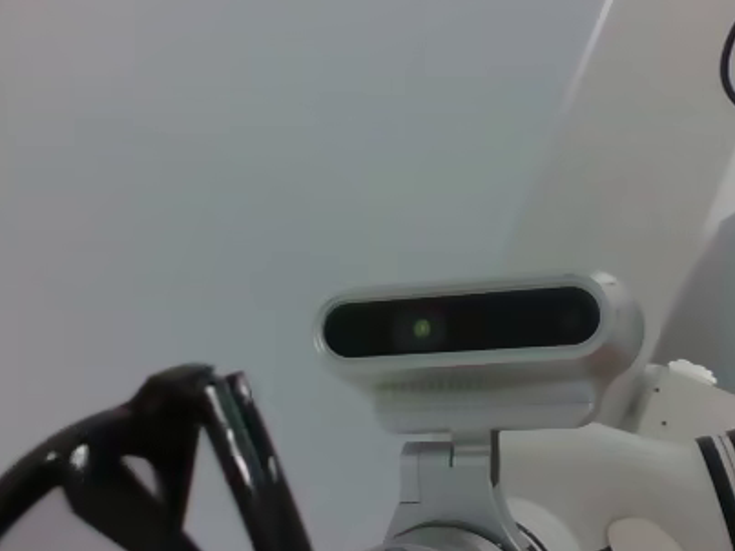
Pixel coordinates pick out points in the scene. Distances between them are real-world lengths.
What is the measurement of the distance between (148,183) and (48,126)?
7.9cm

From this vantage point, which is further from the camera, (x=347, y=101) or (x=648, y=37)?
(x=648, y=37)

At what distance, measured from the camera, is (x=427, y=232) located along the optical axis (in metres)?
0.734

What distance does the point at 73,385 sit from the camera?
0.738 meters

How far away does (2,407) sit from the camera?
74.0 cm

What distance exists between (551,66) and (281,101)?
0.593 feet

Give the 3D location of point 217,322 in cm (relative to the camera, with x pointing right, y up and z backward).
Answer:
(-9.9, -3.1, -73.6)

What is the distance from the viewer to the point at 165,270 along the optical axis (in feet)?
2.429

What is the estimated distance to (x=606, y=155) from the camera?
1732 millimetres

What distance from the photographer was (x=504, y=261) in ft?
2.410

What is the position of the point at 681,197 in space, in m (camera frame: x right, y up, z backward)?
(0.487, 0.120, -1.737)

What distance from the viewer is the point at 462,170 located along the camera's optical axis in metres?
0.736

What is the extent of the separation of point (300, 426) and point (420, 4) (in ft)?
0.957

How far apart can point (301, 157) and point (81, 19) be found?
0.179 metres

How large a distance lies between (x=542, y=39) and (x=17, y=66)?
35.4 cm

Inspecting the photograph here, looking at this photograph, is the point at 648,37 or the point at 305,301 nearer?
the point at 305,301

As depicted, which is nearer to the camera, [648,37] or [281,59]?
[281,59]

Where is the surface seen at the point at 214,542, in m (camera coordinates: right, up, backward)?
(-0.100, -0.175, -0.725)

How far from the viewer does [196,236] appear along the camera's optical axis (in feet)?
2.431

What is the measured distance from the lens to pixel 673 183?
1.738 meters

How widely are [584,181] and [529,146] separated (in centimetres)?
101.9
